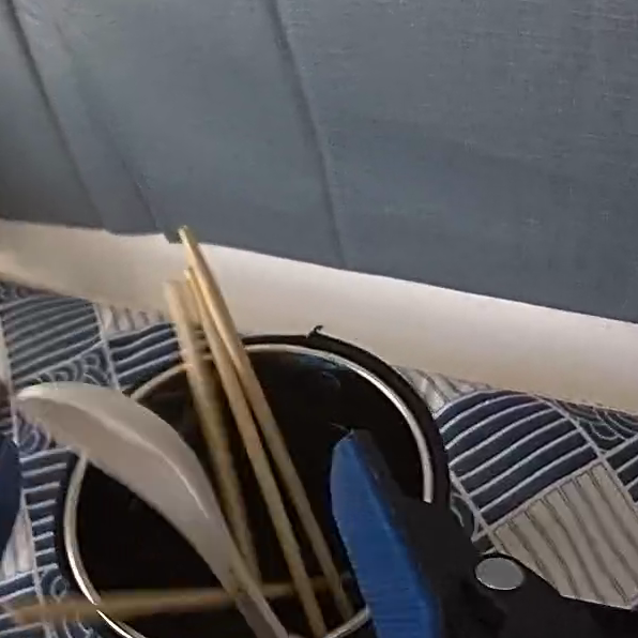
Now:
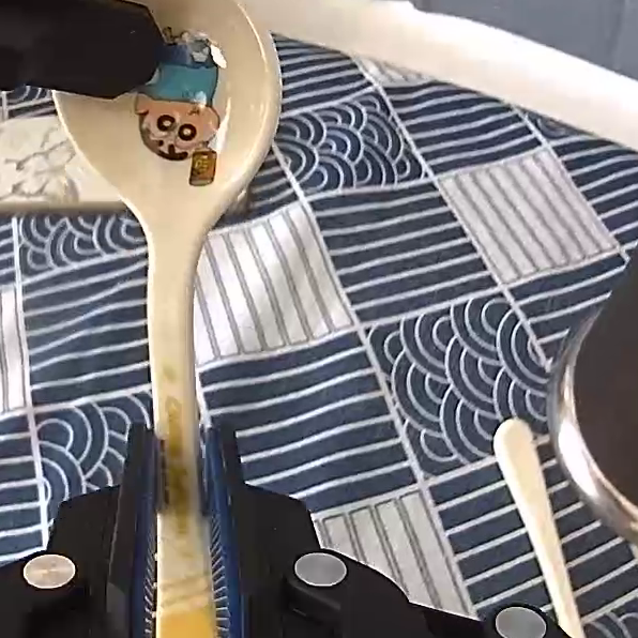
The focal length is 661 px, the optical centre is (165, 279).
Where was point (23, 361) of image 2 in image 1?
out of view
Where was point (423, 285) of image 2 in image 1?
hidden
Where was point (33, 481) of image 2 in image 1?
out of view
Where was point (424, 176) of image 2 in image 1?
hidden
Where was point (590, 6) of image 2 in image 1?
[304, 218]
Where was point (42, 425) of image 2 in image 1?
out of view
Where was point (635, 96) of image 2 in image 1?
[372, 293]
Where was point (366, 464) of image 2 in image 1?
out of view
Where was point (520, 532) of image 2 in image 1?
out of view
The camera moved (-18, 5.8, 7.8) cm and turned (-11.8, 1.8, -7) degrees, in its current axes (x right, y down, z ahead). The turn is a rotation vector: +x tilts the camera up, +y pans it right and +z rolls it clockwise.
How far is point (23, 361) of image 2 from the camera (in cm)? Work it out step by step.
Match in image 1: out of view, so can't triangulate
Estimated depth ≈ 30.0 cm
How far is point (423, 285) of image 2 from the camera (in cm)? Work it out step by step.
Match in image 1: hidden, so can't triangulate
Estimated depth ≈ 28.6 cm
